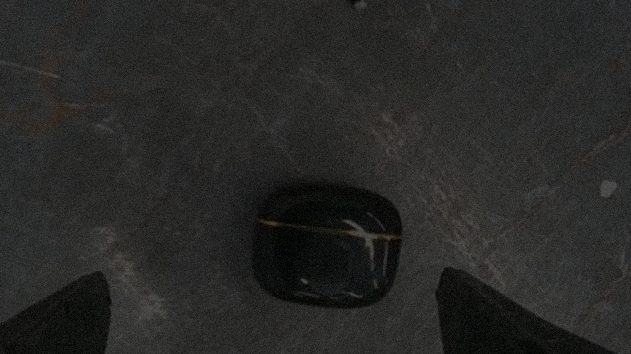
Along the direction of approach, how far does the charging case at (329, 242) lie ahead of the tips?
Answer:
5 centimeters
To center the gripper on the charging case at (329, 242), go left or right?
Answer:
Right
